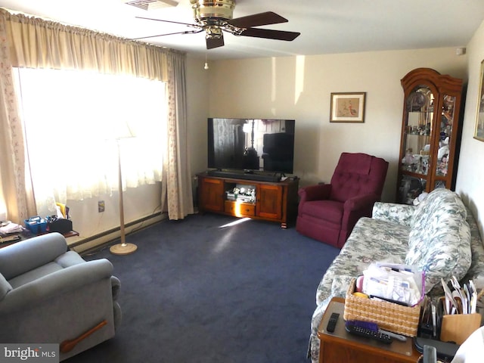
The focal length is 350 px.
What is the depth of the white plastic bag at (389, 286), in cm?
160.8
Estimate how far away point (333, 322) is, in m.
1.641
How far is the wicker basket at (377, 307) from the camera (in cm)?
157.4
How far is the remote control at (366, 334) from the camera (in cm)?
155.7
